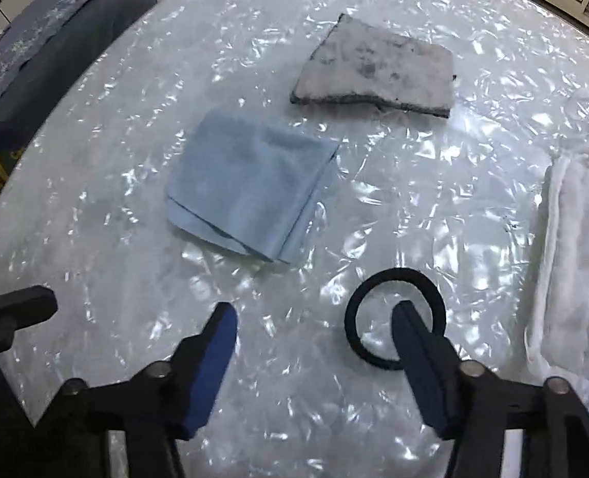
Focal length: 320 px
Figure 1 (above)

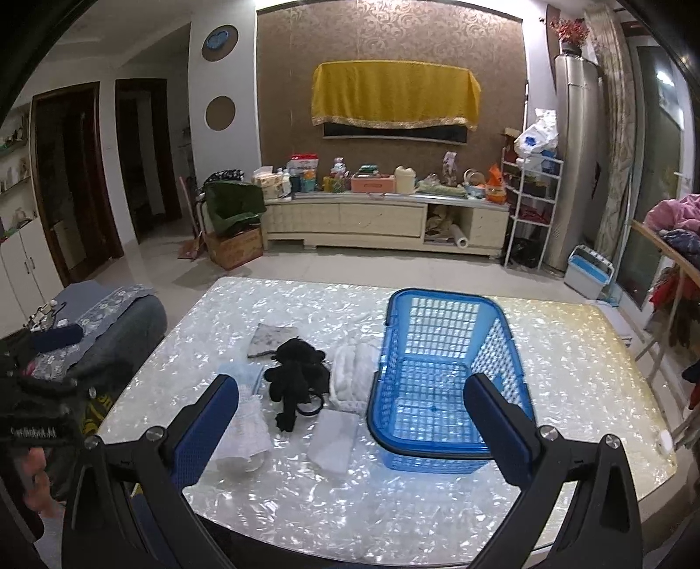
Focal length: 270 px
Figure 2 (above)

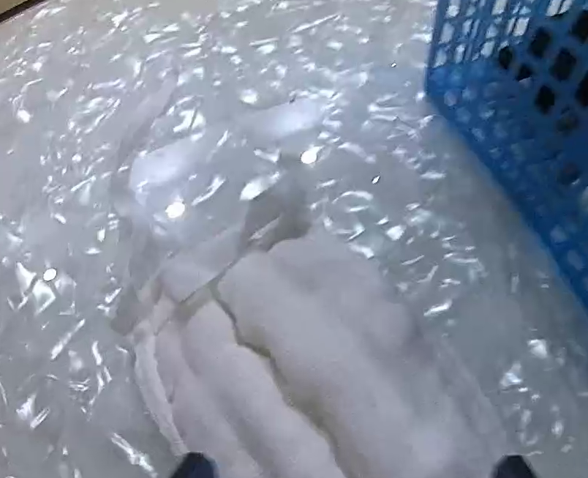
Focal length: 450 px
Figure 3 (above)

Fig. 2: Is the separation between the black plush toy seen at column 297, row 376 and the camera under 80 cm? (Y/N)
Y
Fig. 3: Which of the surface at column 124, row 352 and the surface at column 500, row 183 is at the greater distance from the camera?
the surface at column 500, row 183
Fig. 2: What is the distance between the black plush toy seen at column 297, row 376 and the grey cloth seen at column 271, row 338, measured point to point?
14.5 cm
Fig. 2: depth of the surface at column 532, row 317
54.5 cm
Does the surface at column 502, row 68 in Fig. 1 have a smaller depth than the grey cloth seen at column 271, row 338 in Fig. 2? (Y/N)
Y
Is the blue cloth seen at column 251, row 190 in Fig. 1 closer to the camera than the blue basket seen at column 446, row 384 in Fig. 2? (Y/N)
Y
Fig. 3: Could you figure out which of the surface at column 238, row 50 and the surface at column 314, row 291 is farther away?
the surface at column 238, row 50
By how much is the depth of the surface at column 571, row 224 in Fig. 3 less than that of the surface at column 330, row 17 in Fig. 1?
5.7 cm
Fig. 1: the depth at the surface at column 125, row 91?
21.2 cm
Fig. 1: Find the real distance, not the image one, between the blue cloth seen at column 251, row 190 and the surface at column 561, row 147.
20.1 cm
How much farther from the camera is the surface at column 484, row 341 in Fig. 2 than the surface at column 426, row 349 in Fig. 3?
26.1 cm
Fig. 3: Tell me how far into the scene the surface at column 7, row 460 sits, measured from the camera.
12.4 cm
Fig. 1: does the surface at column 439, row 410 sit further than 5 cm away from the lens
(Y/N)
Y
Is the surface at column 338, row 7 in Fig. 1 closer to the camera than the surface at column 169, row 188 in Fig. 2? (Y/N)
Y
